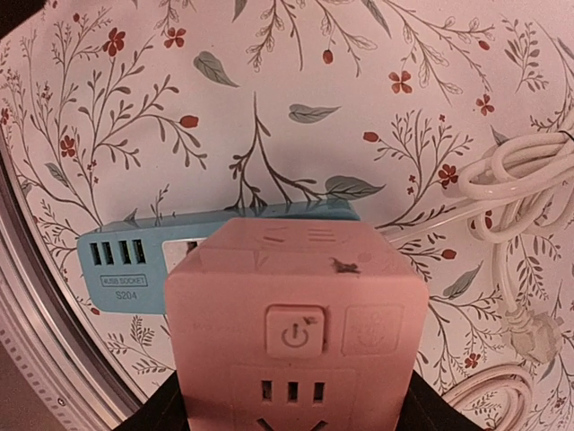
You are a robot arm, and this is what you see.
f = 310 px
Please tell me whether the surface at 253,149 or the surface at 311,415 is farther from the camera. the surface at 253,149
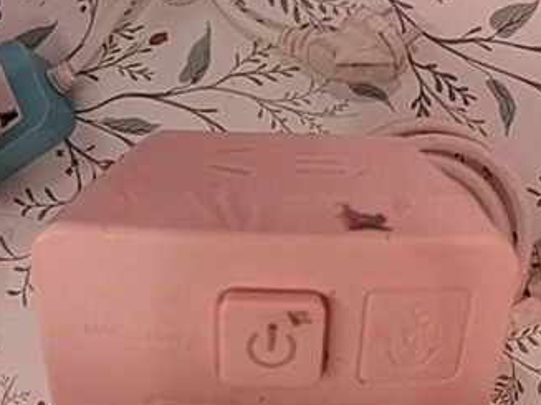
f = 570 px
Please tell me whether the surface at 169,159 or the surface at 43,260 is farther from the camera. the surface at 169,159
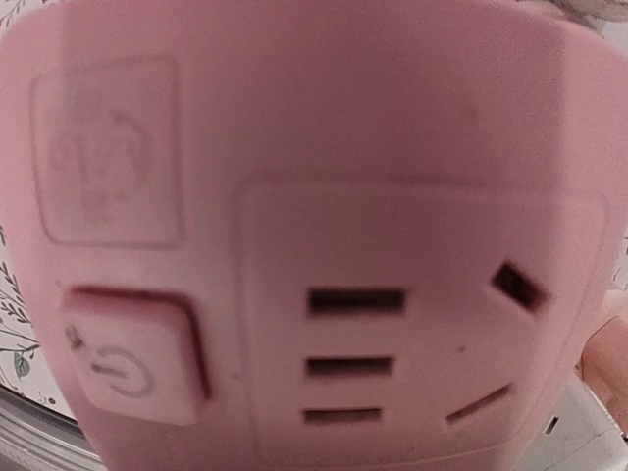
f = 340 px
Please tell me whether the surface at 225,392 or the surface at 72,416 is farther from the camera. the surface at 72,416
